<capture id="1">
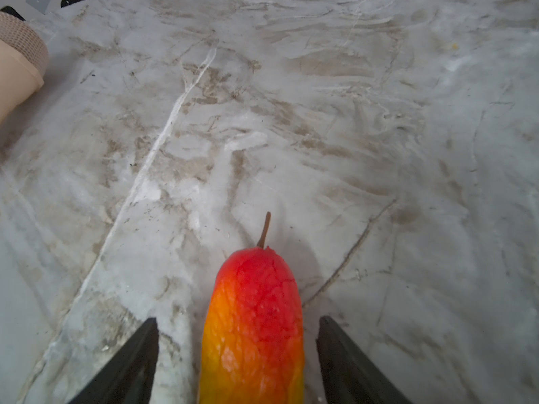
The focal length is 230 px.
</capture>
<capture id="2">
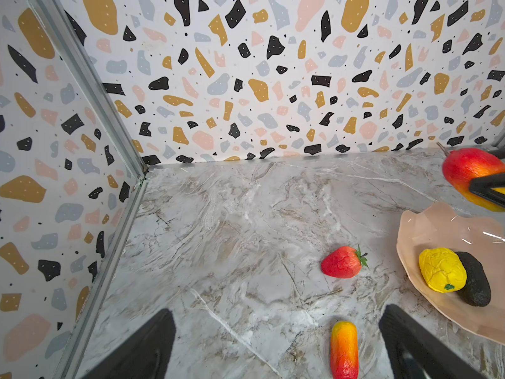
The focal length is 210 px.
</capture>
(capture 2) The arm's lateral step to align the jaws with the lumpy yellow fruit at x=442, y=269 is 29 cm to the right.
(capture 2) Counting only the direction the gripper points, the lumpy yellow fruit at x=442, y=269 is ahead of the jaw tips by 21 cm.
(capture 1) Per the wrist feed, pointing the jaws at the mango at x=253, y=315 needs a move up.
